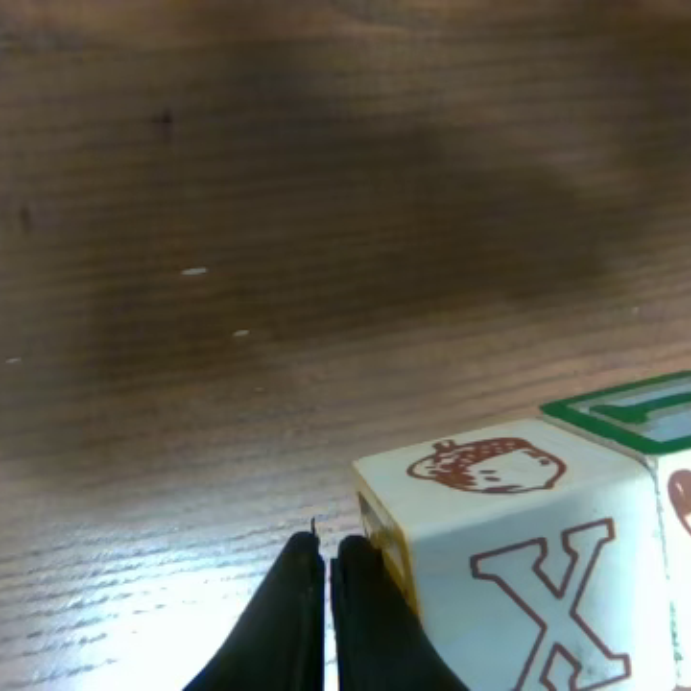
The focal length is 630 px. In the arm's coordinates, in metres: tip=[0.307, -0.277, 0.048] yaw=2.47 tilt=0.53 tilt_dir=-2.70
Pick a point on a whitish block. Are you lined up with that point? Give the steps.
Whitish block: pixel (509, 509)
Going straight down, the gripper lands at: (269, 490)
Error right in the image ≈ 0.018 m
Error up in the image ≈ 0.014 m (measured in the arm's xy plane; from this camera angle, the point appears below the landing spot)
Image right, in the arm's axes = (cos(yaw), sin(yaw)) = (cos(2.47), sin(2.47)) = (-0.783, 0.622)
Image up, in the arm's axes = (-sin(yaw), cos(yaw)) = (-0.622, -0.783)
Move = error right * image right + error up * image up = 0.018 * (-0.783, 0.622) + 0.014 * (-0.622, -0.783) = (-0.023, 0.000) m
New position = tip + move = (0.307, -0.277) + (-0.023, 0.000) = (0.284, -0.277) m
Distance to move = sqrt((-0.023)^2 + 0.000^2) = 0.023 m
Lined up (within 0.02 m)? 0.023 >= 0.02, so no
